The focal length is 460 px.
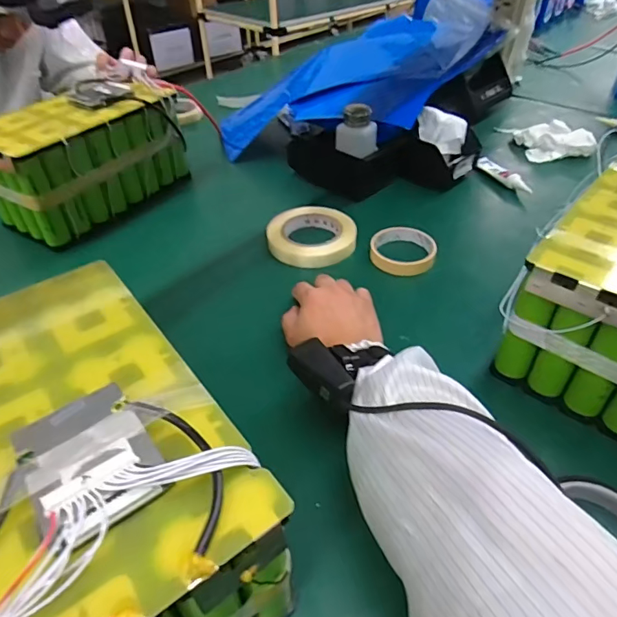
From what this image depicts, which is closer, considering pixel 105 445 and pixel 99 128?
pixel 105 445

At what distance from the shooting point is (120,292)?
1.197 ft

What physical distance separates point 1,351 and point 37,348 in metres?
0.024

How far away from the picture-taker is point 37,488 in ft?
0.756

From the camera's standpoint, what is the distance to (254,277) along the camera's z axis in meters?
0.624

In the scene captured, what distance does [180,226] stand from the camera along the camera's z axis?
808mm

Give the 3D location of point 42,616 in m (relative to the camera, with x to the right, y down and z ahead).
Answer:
(-0.113, 0.131, 0.198)

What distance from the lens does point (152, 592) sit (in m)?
0.206

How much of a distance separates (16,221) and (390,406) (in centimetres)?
60.0

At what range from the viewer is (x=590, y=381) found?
408mm

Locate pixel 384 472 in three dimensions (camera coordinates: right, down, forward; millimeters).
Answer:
(50, 107, 304)

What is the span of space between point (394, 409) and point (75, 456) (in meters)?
0.211

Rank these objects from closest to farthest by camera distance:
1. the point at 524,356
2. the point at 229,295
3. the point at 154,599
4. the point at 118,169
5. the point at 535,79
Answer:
the point at 154,599 → the point at 524,356 → the point at 229,295 → the point at 118,169 → the point at 535,79

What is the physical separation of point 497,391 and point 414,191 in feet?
1.306

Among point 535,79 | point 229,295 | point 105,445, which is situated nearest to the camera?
point 105,445

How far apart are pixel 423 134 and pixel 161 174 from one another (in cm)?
43.8

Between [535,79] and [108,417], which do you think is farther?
[535,79]

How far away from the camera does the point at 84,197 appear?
65.7 centimetres

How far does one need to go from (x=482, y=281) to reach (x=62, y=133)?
56.5 centimetres

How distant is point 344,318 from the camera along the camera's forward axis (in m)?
0.474

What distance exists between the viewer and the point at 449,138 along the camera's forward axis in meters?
0.750

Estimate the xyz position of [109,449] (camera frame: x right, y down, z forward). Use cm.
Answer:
(-10.6, 7.5, 24.7)
